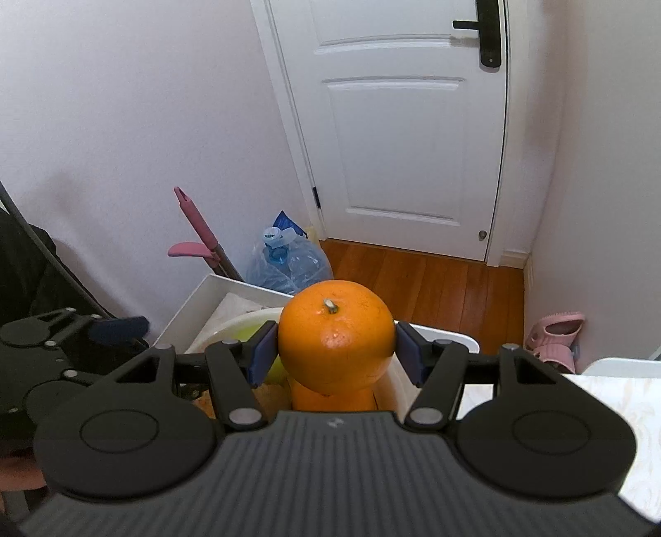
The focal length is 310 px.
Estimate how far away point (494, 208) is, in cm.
104.2
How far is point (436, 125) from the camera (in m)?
0.918
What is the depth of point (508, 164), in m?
0.893
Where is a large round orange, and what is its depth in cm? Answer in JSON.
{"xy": [336, 331], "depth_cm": 11.4}
